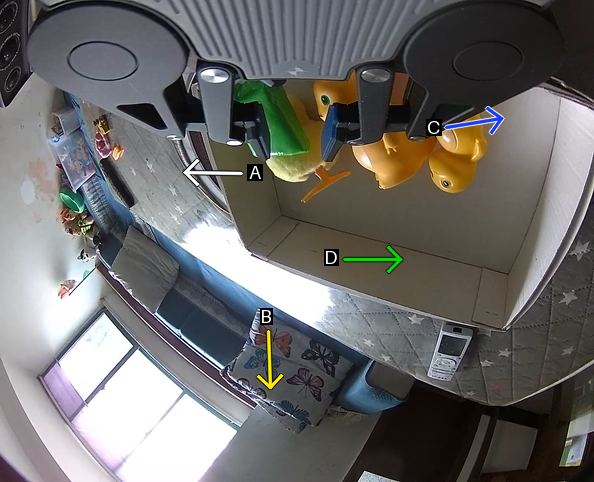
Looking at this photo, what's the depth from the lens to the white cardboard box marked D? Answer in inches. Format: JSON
{"value_in": 10.0}
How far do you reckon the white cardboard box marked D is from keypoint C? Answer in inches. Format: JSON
{"value_in": 6.4}
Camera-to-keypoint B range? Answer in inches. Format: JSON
{"value_in": 52.0}
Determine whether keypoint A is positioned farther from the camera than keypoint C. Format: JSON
{"value": true}
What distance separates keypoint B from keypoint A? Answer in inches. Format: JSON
{"value_in": 52.7}
